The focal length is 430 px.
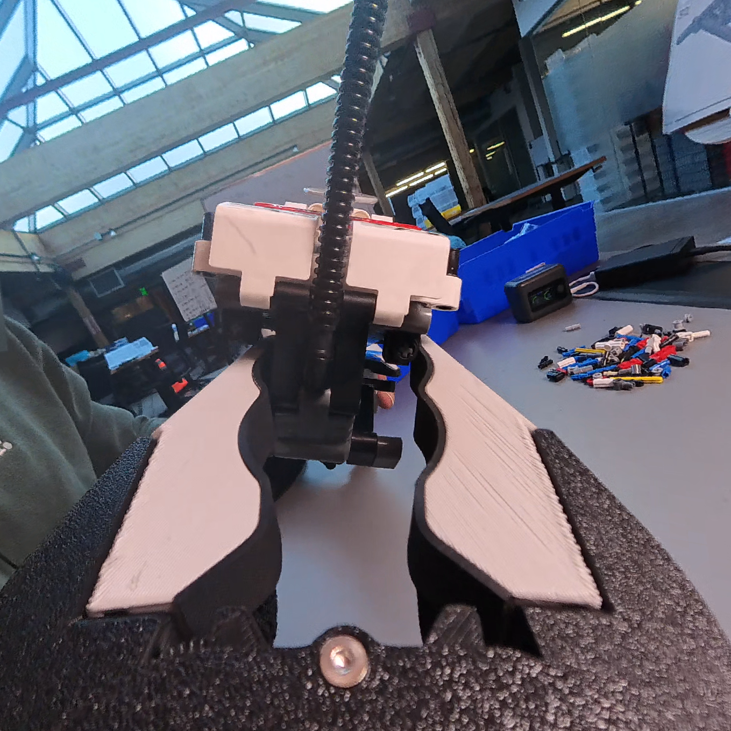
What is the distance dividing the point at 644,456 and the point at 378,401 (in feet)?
0.676

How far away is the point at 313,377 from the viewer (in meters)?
0.119

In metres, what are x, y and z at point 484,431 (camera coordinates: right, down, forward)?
(0.026, 0.014, 0.094)

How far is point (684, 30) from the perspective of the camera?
0.411m

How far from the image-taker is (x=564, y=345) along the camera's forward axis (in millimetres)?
495

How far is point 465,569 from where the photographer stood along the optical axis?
0.216 feet

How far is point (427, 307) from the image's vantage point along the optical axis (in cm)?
12.0

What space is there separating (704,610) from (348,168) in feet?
0.348

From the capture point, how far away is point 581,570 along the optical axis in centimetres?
6.6

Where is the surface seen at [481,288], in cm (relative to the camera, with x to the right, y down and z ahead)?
(18.6, -12.2, 71.1)

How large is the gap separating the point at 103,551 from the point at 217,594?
0.065 feet

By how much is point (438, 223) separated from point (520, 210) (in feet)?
2.823

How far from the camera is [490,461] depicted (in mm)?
86

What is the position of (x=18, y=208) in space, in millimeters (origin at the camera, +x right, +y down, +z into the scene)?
(-3967, -1784, 4880)

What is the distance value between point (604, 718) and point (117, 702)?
54 mm

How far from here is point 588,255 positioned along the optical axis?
0.776m

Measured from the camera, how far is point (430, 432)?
0.103 m

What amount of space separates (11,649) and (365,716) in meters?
0.047
